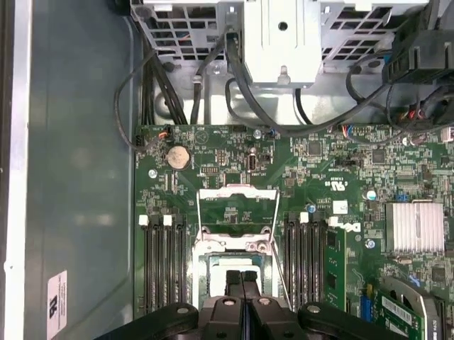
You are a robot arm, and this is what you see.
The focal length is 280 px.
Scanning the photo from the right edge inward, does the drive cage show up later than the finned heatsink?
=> yes
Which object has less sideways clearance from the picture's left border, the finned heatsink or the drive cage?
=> the drive cage
